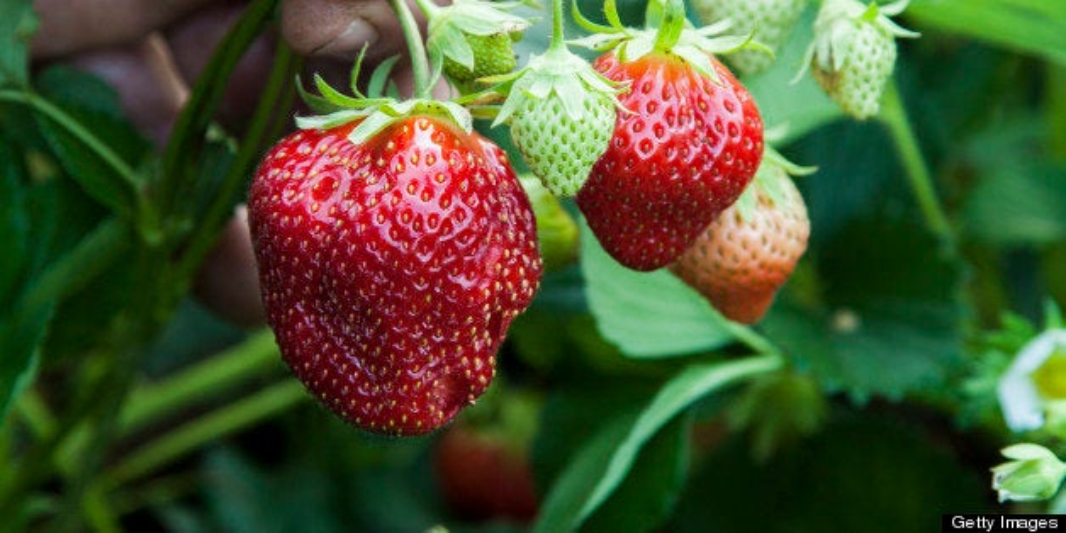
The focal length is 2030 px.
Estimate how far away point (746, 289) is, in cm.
36.3
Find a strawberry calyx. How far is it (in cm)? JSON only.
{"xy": [372, 106], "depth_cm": 32.7}
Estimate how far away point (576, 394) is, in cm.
48.7
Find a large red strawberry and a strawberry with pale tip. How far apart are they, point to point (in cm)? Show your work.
Large red strawberry: pixel (391, 262), depth ≈ 31.9 cm
Strawberry with pale tip: pixel (751, 245), depth ≈ 35.7 cm
Offset in the image plane ≈ 6.1 cm
Depth offset = 35.7 − 31.9 = 3.8 cm
Distance = √(offset in the image plane² + depth offset²) = √(6.1² + 3.8²) = 7.2 cm
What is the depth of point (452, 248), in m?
0.321
